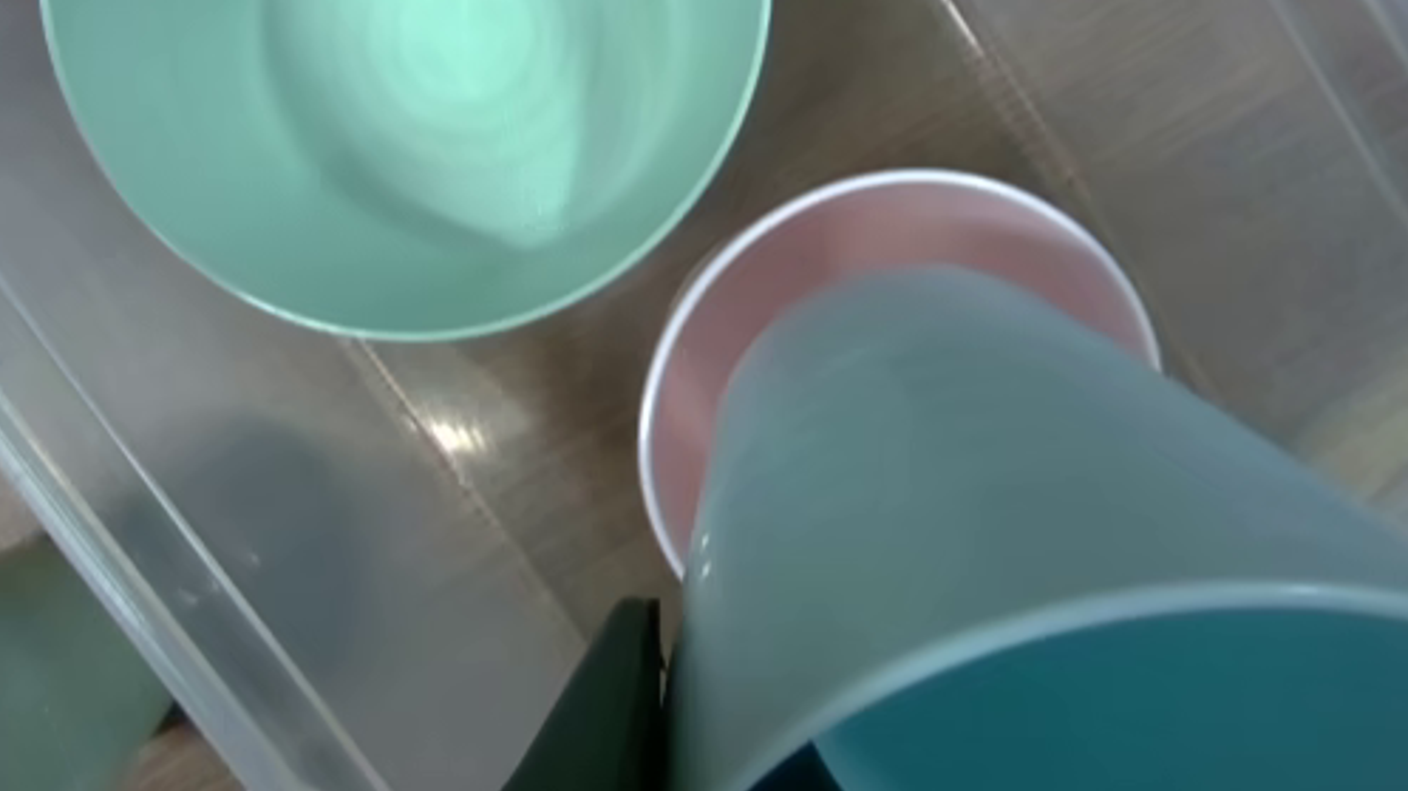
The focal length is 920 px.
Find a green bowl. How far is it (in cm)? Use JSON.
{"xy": [409, 12], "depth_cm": 19.8}
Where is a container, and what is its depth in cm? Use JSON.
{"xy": [1100, 15], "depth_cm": 21.1}
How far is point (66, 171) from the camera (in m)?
0.217
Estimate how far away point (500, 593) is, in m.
0.226
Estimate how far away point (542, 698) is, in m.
0.228
